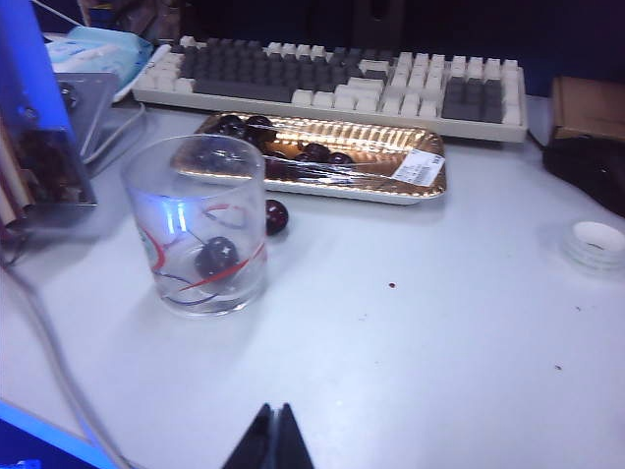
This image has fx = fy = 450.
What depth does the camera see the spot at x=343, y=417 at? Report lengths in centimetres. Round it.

23 cm

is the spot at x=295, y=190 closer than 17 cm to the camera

No

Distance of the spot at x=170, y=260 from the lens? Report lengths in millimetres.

255 mm

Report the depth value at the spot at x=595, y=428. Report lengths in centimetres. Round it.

22 cm

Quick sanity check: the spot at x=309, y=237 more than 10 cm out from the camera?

Yes

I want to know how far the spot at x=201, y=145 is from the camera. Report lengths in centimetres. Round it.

29 cm

